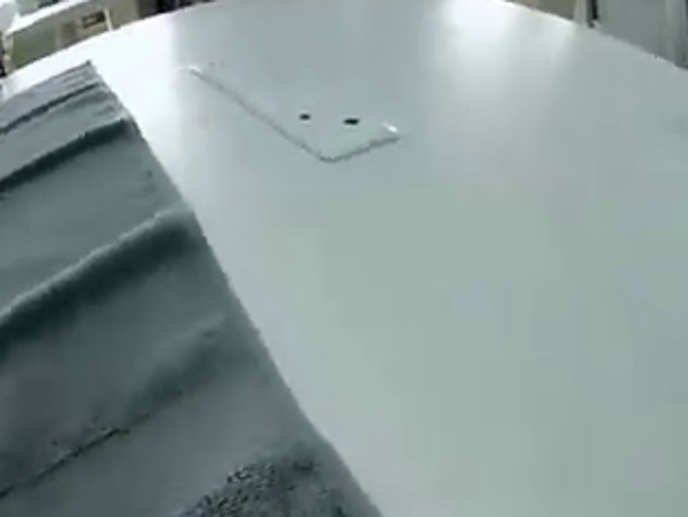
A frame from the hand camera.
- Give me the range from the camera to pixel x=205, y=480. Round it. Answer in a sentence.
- Pixel x=205, y=480 appears at a camera distance of 13 centimetres.
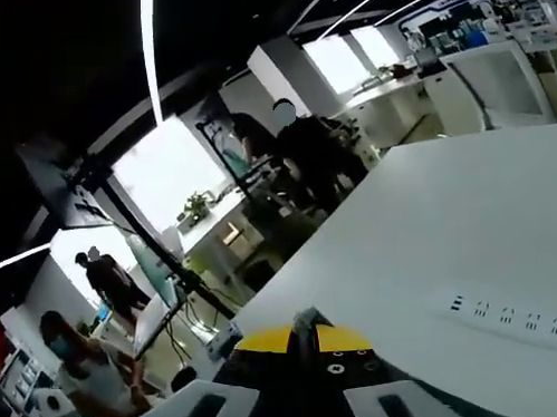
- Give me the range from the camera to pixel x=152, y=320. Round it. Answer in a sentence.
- Pixel x=152, y=320 appears at a camera distance of 66 centimetres.
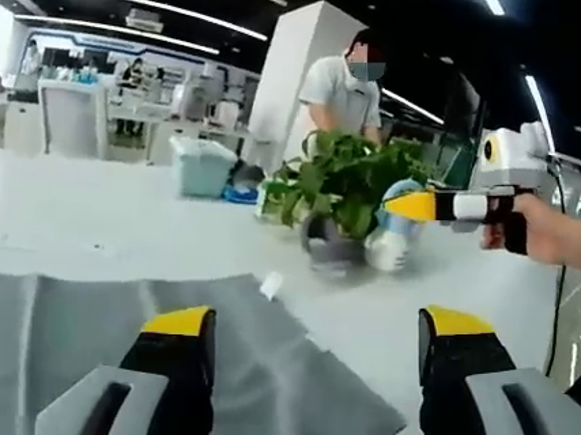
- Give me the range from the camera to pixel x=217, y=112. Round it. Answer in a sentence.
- Pixel x=217, y=112 appears at a camera distance of 332 centimetres.
